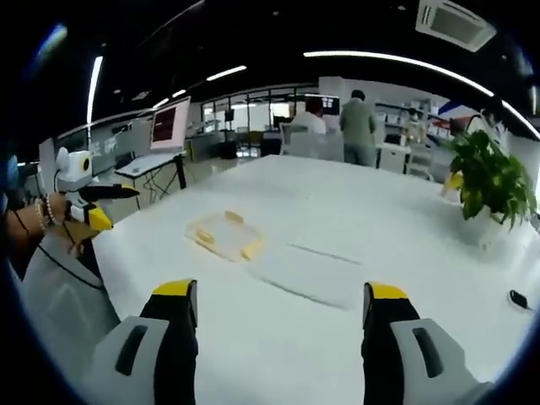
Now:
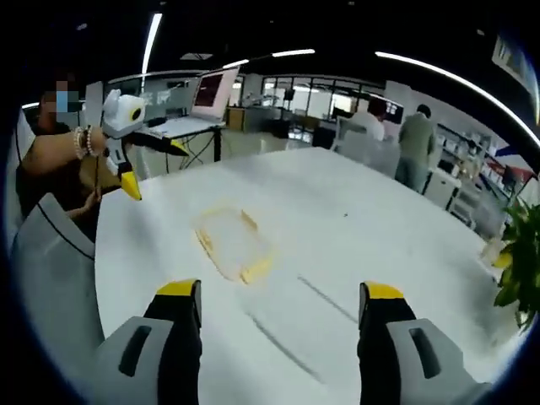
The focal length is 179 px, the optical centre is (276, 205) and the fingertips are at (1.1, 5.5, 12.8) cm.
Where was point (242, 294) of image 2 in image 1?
[249, 268]
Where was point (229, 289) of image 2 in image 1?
[236, 267]
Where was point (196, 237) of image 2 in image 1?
[192, 241]
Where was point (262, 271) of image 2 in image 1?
[258, 248]
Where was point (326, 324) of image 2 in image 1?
[325, 269]
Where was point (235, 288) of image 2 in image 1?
[241, 265]
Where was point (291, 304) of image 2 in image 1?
[291, 263]
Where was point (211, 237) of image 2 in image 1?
[210, 234]
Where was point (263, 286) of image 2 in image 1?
[263, 258]
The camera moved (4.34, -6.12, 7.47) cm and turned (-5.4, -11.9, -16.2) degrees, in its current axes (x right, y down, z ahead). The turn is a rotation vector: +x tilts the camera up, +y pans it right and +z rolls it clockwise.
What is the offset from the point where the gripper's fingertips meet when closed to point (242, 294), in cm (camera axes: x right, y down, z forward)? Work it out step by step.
In image 1: (249, 268)
Lens distortion: too large to triangulate
Depth by eye ≈ 24.6 cm
Right of the camera ≈ -5.2 cm
Down from the camera ≈ 13.7 cm
Offset = (right, down, depth) - fingertips = (-5.2, 13.7, 24.6) - (1.1, 5.5, 12.8) = (-6.3, 8.2, 11.8) cm
Would the fingertips close on that exact spot? no
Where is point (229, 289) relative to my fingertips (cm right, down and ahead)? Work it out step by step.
In image 1: (236, 267)
Lens distortion: too large to triangulate
Depth by eye ≈ 24.9 cm
Right of the camera ≈ -7.4 cm
Down from the camera ≈ 13.1 cm
Offset = (right, down, depth) - fingertips = (-7.4, 13.1, 24.9) - (1.1, 5.5, 12.8) = (-8.5, 7.6, 12.1) cm
Would the fingertips close on that exact spot? no
